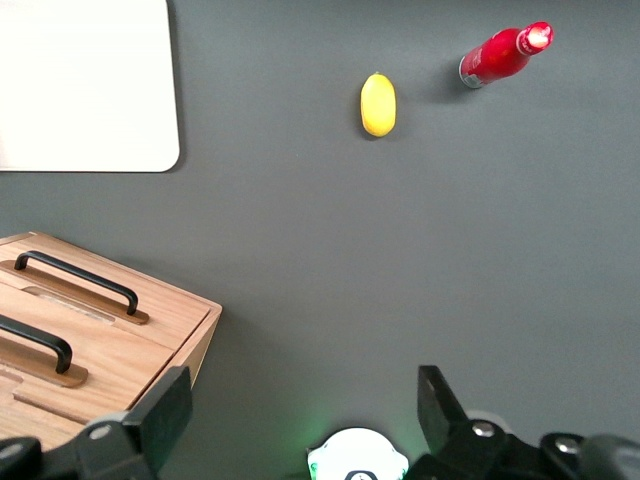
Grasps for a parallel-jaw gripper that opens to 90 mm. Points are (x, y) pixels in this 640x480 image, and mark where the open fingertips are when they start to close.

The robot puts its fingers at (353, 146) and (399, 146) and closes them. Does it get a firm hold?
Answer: No

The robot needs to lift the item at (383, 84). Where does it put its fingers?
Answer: [[353, 107], [400, 106]]

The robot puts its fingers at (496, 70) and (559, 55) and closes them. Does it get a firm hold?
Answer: No

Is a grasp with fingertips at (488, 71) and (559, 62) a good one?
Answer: No

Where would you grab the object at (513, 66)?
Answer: [[520, 79], [549, 16]]

